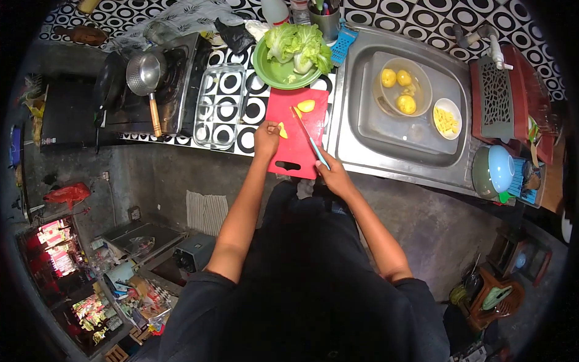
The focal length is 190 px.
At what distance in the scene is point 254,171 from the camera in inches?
18.03

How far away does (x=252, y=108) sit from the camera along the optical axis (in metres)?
0.578

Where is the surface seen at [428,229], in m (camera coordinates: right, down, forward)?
(1.228, 0.436, 1.297)

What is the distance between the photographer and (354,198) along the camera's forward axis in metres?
0.423

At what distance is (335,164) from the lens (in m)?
0.453

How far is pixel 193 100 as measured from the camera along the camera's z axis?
574mm

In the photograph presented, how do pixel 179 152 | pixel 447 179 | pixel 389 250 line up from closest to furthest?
pixel 389 250 → pixel 447 179 → pixel 179 152

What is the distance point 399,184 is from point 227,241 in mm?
1381

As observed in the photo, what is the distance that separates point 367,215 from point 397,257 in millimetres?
127

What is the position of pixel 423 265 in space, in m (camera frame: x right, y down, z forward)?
(1.307, 0.837, 1.370)

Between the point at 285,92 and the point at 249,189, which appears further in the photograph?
the point at 285,92

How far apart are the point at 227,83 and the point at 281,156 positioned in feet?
1.057

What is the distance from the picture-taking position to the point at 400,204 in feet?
4.376

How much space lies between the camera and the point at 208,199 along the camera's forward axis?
1.630 metres

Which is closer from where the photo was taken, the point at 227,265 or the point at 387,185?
the point at 227,265

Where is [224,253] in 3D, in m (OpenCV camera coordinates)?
(-0.124, 0.139, 0.328)

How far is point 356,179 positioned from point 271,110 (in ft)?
3.183

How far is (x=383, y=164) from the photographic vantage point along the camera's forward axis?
1.753 ft

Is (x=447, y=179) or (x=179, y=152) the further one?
(x=179, y=152)

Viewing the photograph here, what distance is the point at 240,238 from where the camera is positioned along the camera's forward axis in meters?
0.365

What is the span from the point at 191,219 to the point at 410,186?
2.052 metres

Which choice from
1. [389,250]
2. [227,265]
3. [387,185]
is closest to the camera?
[227,265]

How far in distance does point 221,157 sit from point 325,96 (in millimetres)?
1190
